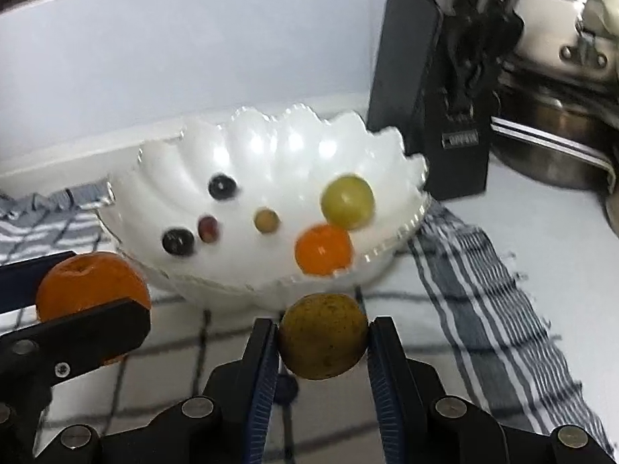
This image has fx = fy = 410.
> Tell me: is the small yellow-brown fruit @ (323, 334) closer to or farther from the camera than the green fruit @ (347, 198)?
closer
> Is the bowl @ (249, 145) a place that the small yellow-brown fruit @ (323, 334) reaches by moving closer to the camera or farther from the camera?
farther
> What camera-frame translation would place the black knife block @ (441, 91) exactly where the green fruit @ (347, 198) is (left/right, up/down, forward/back)?
left 0.09 metres, down 0.10 metres, back 0.01 metres
> If the green fruit @ (347, 198) stays put, which way does the bowl @ (249, 145) go to reach it, right or left?
right
> To get the green fruit @ (347, 198) to the small yellow-brown fruit @ (323, 334), which way does it have to go in the frame: down or up?
down
> Locate the black knife block @ (441, 91) first; is the small yellow-brown fruit @ (323, 334) on its left or right side in the image?
left
> If the bowl @ (249, 145) were slid to the small yellow-brown fruit @ (323, 334), which way would it move in the image, down or up?
down
